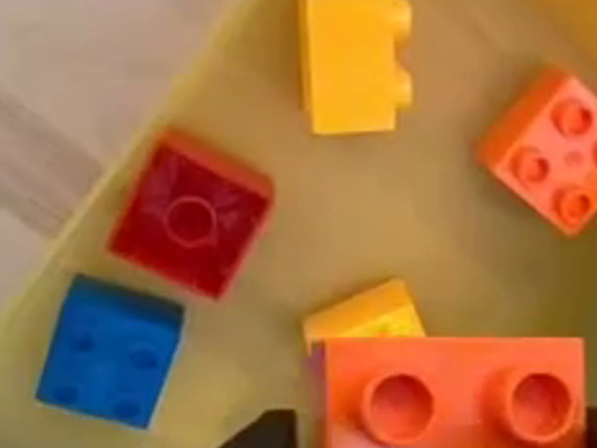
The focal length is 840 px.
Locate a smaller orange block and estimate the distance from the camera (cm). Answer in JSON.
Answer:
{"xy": [564, 148], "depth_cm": 21.2}

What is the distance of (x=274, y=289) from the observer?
24.3 cm

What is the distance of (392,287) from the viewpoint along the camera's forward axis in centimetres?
23.5

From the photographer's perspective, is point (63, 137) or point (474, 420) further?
point (63, 137)

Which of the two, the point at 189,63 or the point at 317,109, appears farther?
the point at 189,63

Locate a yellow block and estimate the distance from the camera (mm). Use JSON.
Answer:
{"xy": [353, 55], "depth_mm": 192}

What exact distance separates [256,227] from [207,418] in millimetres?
72

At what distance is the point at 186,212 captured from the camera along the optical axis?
215 mm

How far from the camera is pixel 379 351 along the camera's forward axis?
0.095 m

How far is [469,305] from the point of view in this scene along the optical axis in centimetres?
24.9

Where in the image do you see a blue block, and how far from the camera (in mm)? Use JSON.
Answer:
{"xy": [109, 346], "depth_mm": 224}

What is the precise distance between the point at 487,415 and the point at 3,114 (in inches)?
6.67

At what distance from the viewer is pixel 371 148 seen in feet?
0.759

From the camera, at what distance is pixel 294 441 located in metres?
0.091

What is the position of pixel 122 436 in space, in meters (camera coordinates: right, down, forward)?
(-0.053, 0.064, 0.253)

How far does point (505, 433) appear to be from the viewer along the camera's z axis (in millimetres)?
94

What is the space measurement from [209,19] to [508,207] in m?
0.097

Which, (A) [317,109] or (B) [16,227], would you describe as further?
(B) [16,227]

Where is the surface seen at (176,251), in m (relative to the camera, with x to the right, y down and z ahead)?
(-0.031, 0.007, 0.218)

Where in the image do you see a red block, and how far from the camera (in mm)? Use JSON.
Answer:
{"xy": [194, 212], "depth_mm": 216}
